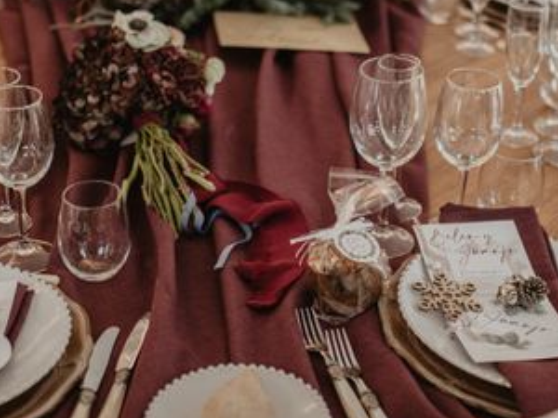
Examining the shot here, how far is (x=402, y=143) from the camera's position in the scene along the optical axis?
1.34 m

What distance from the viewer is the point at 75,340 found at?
1.13m

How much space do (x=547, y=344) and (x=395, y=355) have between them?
0.16 metres

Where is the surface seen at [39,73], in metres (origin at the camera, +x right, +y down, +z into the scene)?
(-0.41, -0.23, 1.73)

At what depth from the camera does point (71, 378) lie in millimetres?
1081

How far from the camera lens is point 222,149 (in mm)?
1536

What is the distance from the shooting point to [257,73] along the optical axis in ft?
5.83

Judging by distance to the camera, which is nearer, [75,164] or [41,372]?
[41,372]

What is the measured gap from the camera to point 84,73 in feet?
4.87

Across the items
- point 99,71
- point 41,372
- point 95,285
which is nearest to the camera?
point 41,372

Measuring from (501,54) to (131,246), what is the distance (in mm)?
913

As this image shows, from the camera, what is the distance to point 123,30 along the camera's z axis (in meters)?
1.50

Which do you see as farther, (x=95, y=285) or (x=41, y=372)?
(x=95, y=285)

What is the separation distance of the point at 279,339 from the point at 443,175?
48 cm

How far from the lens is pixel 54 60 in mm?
1772

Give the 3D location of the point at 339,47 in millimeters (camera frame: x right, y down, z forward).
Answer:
(107, -287, 1816)

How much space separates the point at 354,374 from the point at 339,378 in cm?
2

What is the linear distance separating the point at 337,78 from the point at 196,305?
2.11 feet

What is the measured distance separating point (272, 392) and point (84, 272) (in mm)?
318

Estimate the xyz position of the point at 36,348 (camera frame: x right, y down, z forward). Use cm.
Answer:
(-26, 15, 109)

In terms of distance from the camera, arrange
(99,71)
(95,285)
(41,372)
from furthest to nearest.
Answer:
(99,71), (95,285), (41,372)

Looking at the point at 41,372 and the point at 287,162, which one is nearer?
the point at 41,372

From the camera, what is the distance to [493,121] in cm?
132
